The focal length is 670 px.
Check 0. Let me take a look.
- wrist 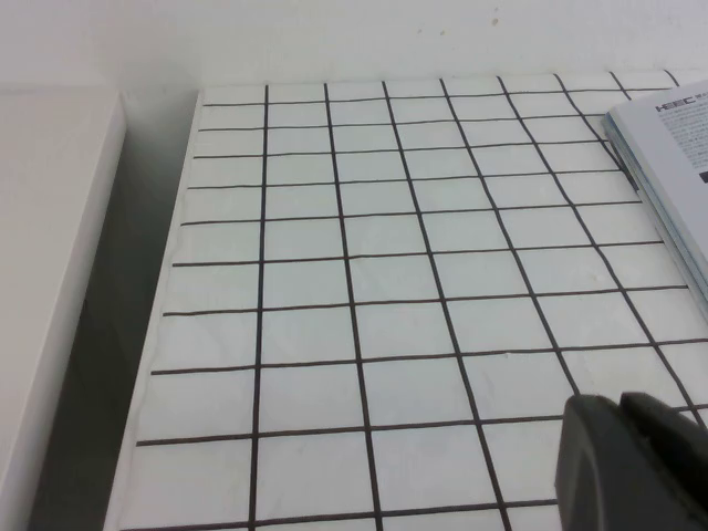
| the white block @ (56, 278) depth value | 0.404 meters |
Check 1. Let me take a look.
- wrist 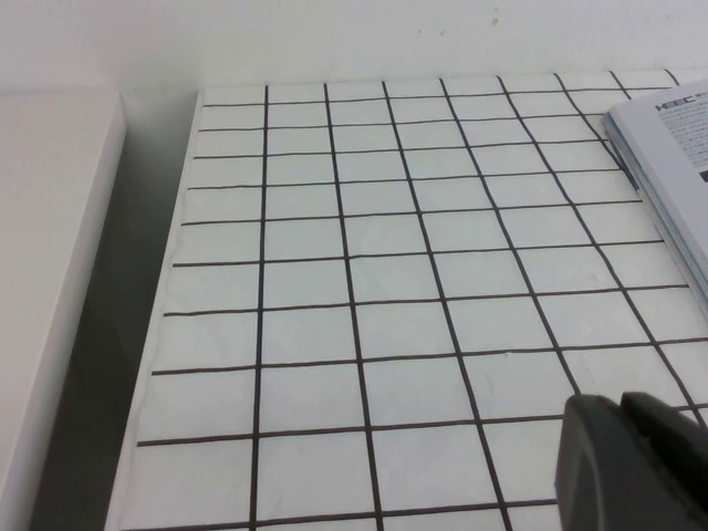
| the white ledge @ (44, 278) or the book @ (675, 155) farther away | the book |
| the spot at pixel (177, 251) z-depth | 0.427 meters |
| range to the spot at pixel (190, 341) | 0.365 meters |
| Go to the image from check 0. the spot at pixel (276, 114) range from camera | 0.570 meters |
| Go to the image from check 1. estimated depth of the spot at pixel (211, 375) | 0.345 meters |
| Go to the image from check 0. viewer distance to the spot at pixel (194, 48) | 0.567 meters |
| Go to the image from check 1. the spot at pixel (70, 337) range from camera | 0.393 meters |
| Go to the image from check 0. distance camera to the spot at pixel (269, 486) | 0.294 meters |
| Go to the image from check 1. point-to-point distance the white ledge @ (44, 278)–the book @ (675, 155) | 0.432 meters |
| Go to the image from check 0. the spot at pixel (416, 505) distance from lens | 0.287 meters |
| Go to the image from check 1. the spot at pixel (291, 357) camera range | 0.354 meters |
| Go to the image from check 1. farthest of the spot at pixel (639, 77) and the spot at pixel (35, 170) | the spot at pixel (639, 77) |
